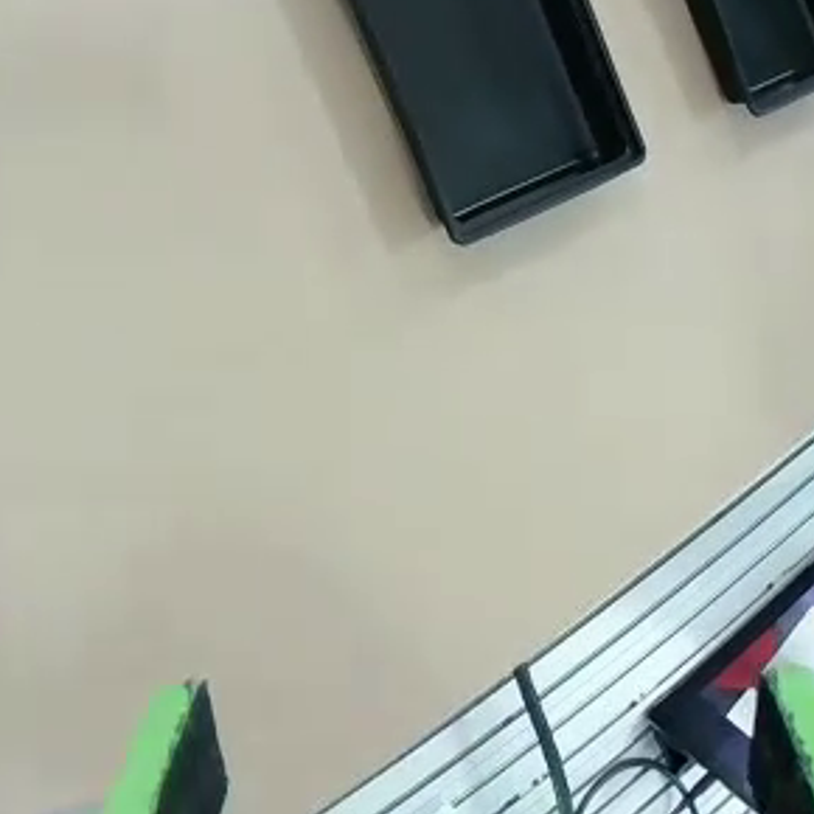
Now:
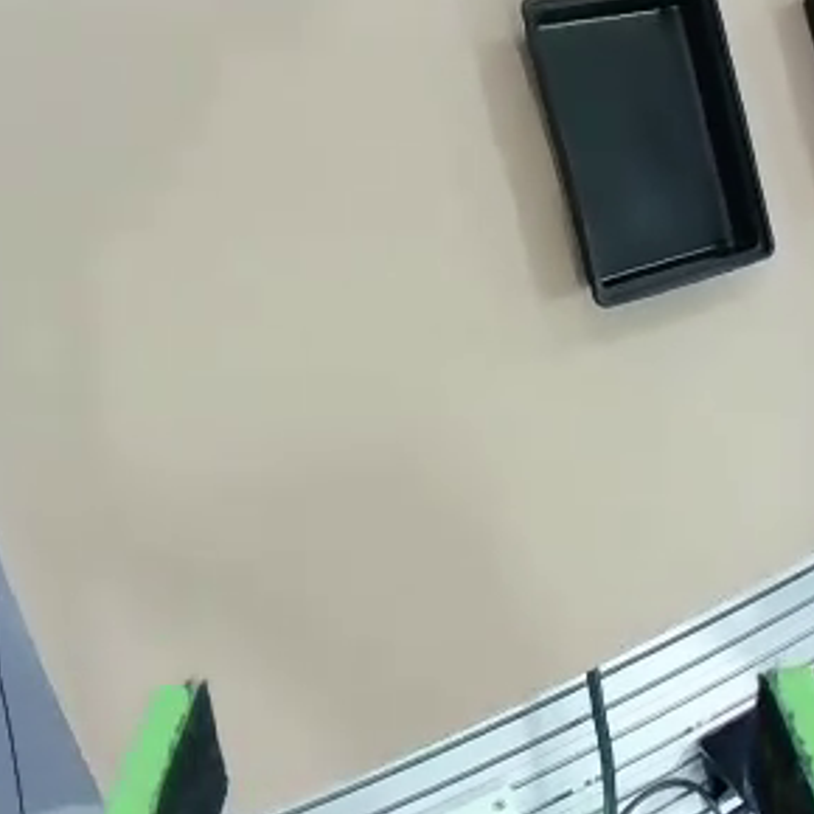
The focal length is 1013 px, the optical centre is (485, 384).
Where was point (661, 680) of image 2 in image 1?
[594, 655]
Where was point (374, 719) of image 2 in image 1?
[279, 770]
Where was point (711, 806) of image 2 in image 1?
[672, 780]
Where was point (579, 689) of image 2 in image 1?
[506, 684]
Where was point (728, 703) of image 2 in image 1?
[670, 667]
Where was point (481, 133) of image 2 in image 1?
[288, 64]
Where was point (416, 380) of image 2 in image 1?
[255, 364]
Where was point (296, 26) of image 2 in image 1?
out of view
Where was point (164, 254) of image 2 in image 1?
out of view
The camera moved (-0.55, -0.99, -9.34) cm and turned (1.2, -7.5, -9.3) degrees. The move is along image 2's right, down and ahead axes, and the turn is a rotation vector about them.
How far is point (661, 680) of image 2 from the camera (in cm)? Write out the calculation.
Match in image 1: (594, 655)
Lens distortion: too large to triangulate
Depth by eye ≈ 81.9 cm
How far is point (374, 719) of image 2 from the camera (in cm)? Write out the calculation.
Match in image 1: (279, 770)
Lens distortion: too large to triangulate
Depth by eye ≈ 57.6 cm
